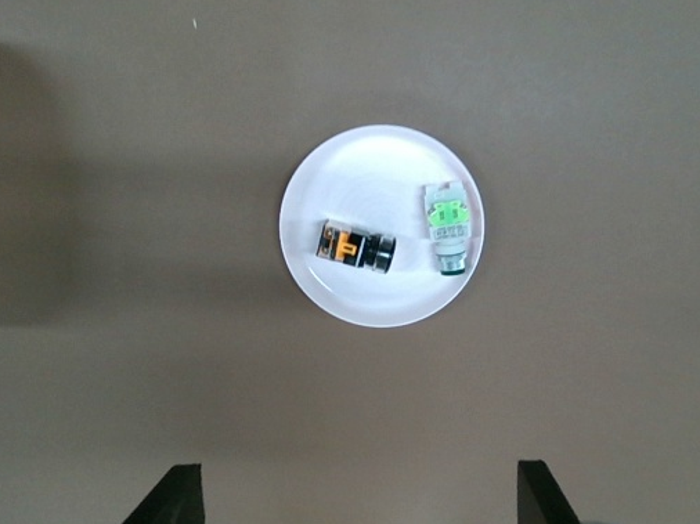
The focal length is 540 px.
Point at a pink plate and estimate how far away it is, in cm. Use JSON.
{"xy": [364, 173], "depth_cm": 47.7}
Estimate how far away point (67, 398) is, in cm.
53.4
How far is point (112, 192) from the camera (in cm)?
48.0
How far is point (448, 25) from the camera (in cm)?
45.0
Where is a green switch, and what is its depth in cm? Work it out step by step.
Position in the image: (447, 228)
Edge pixels: (442, 184), (457, 274)
Size in pixels = √((457 − 442)² + (274 − 184)²) = 91 px
Physical size ≈ 8.1 cm
Depth = focal length × physical size ÷ size in pixels = 540 × 8.1 ÷ 91 = 48.1 cm
